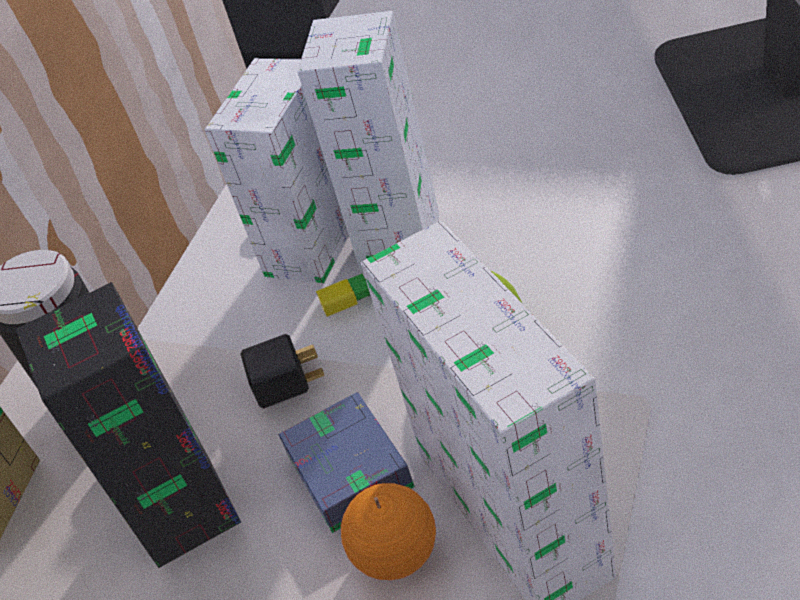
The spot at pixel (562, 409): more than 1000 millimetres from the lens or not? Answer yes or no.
no

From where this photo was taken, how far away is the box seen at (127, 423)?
678 millimetres

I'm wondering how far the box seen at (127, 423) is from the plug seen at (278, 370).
180 millimetres

